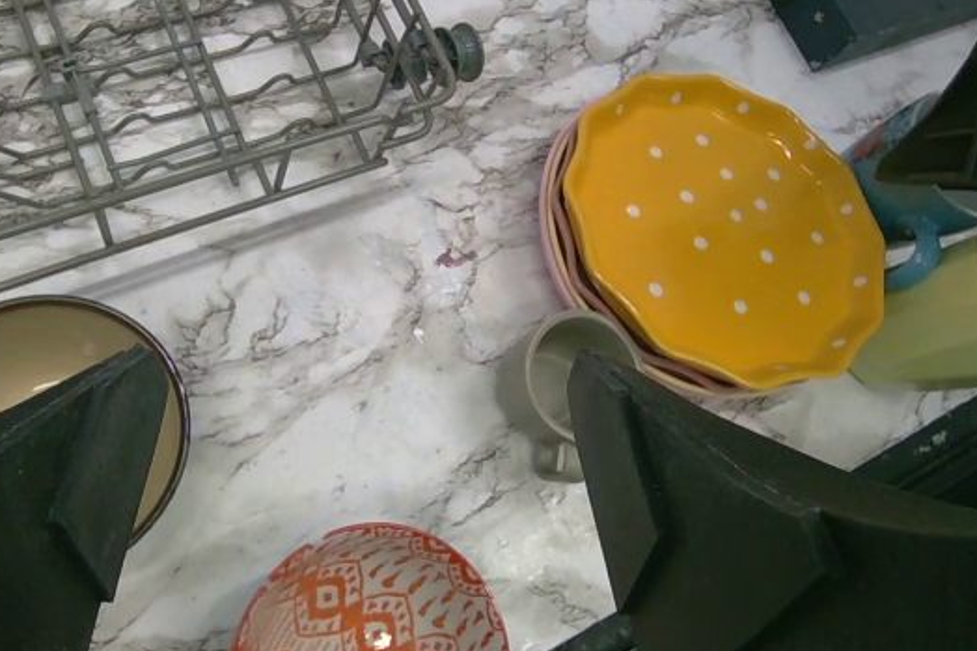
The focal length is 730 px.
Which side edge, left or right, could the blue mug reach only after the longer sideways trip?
Left
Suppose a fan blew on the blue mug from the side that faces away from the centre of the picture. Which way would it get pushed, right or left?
Left
